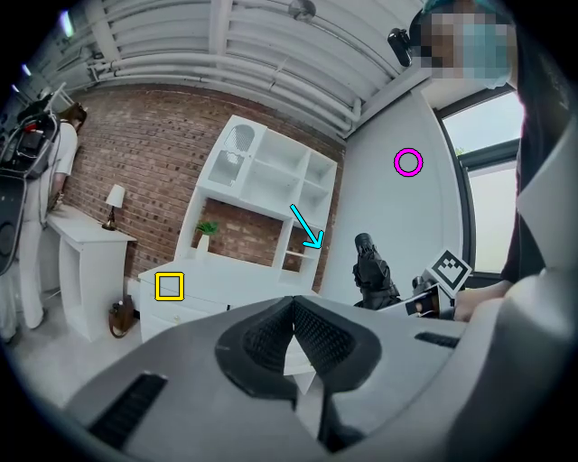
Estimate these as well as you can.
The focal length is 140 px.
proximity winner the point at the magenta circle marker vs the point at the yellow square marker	The point at the yellow square marker.
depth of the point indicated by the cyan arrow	110.6 cm.
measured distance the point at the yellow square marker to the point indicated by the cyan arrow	99.7 cm.
